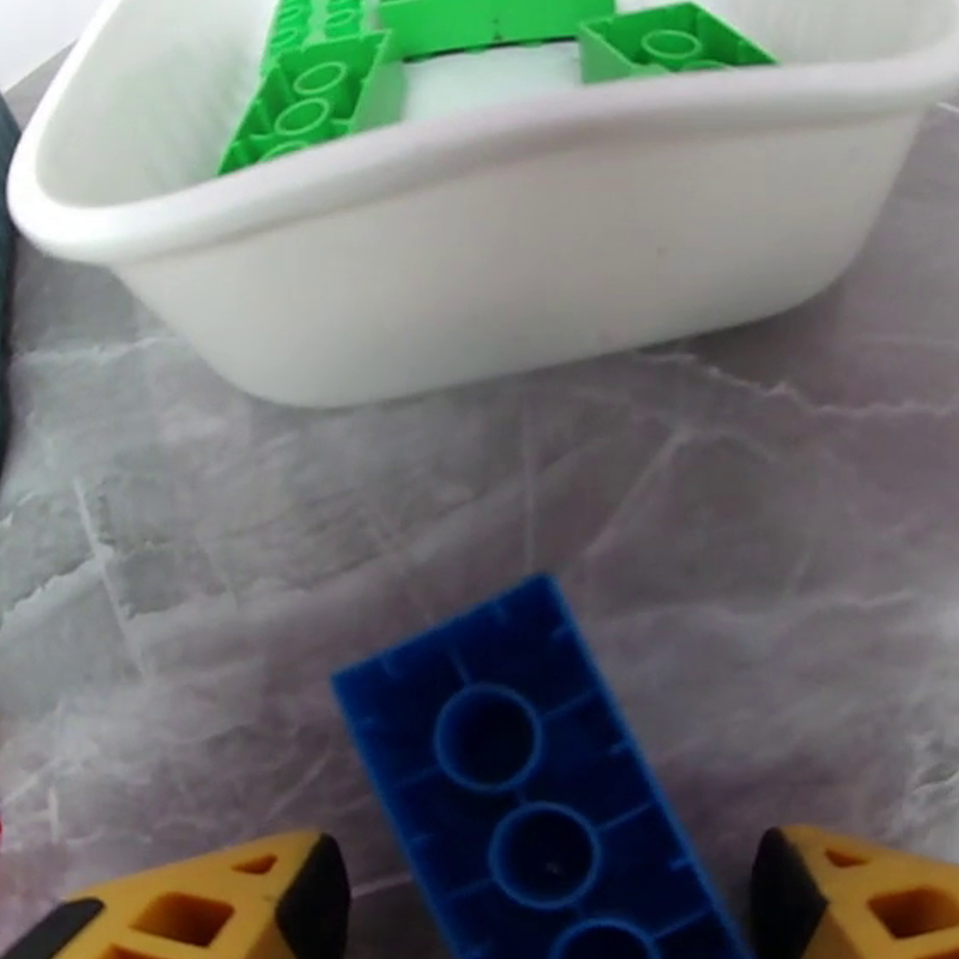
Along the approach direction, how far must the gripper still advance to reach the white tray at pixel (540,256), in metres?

About 0.034 m

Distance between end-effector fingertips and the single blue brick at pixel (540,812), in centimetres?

About 1.9 cm

